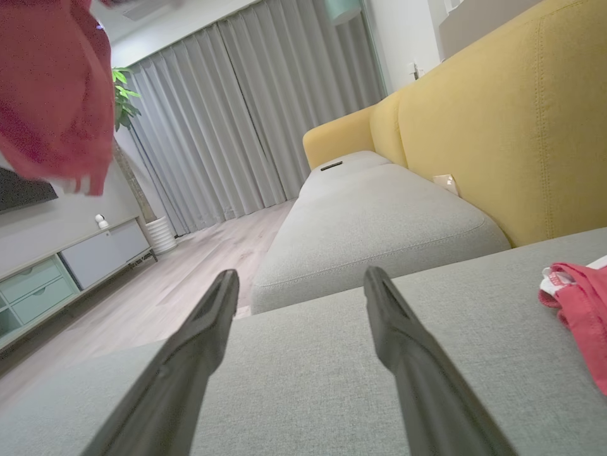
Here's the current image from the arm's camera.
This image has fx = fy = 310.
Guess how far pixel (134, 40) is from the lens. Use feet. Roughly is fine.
12 feet
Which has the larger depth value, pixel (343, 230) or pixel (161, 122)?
pixel (161, 122)
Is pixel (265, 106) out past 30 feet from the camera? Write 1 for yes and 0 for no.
0
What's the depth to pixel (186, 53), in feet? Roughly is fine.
12 feet
